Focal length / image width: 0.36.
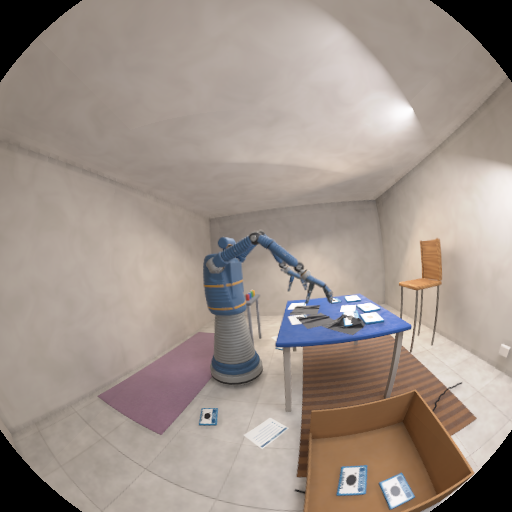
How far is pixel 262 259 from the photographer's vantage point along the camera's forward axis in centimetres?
421.5

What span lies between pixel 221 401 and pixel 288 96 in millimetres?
2606

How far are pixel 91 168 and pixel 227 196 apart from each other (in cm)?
222.8

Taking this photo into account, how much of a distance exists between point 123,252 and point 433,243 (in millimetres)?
3831

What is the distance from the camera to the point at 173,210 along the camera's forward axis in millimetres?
3090

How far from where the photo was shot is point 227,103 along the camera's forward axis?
105.0 centimetres

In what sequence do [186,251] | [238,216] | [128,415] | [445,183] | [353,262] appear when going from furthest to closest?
[238,216]
[353,262]
[186,251]
[445,183]
[128,415]

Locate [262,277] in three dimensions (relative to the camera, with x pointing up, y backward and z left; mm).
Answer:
(-488, -4210, -147)

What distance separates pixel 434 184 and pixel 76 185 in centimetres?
428.8

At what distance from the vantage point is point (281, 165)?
2.16m

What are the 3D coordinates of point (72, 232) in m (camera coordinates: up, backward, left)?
(0.239, -1.227, 1.863)

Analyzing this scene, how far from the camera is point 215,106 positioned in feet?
3.49

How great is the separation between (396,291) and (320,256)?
6.098 feet

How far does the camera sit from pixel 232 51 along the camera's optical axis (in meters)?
0.59

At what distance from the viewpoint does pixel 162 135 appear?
126.9cm

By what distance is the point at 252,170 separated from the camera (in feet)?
7.37

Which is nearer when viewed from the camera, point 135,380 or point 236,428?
point 236,428

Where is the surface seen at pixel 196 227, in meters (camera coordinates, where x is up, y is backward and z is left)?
(0.620, -3.887, 1.295)

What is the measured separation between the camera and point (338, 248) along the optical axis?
3.84 m

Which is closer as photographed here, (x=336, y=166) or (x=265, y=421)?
(x=265, y=421)

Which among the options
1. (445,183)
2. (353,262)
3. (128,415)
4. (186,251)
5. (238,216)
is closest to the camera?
(128,415)

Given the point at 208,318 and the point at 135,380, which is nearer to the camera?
the point at 135,380

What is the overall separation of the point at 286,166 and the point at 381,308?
1.97m
